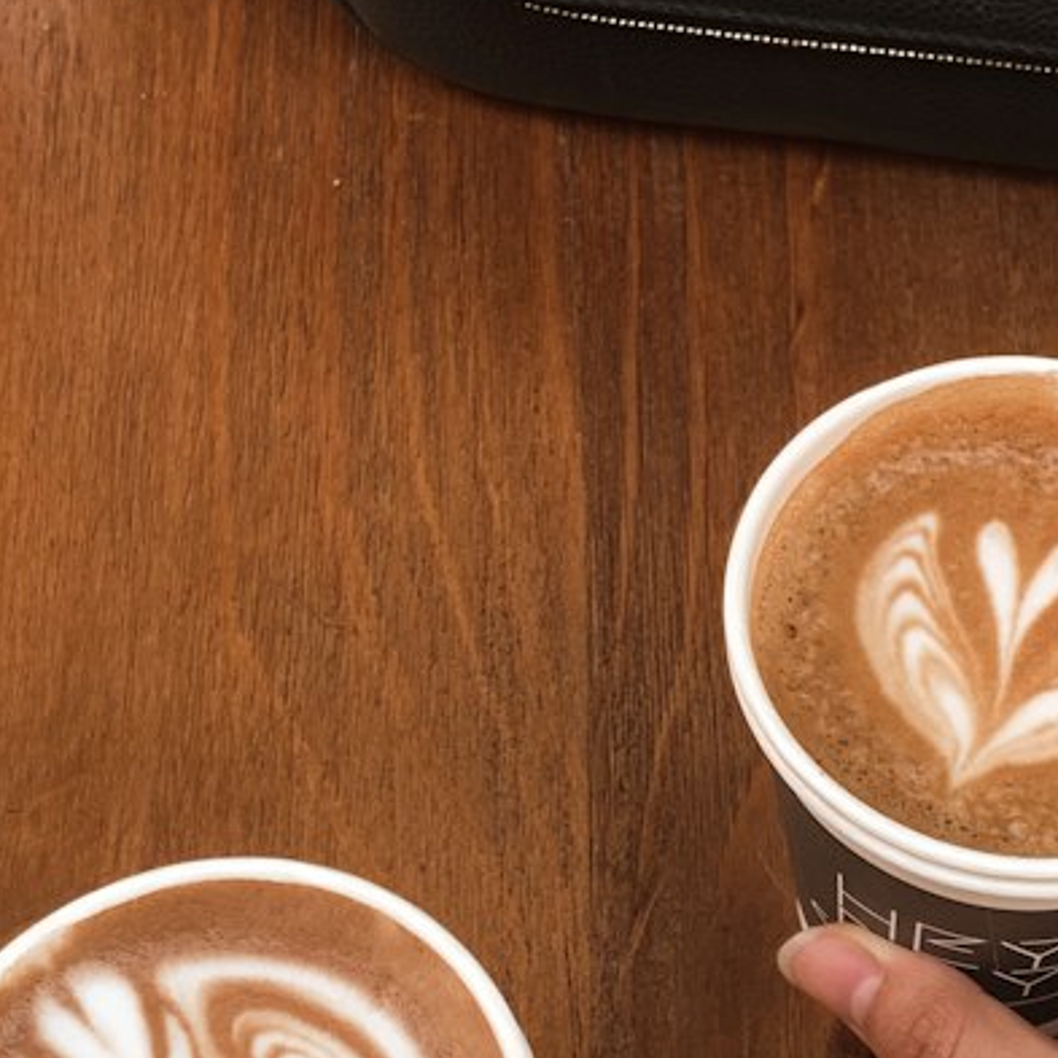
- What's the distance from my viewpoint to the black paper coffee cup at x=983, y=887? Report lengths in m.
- 0.427 meters
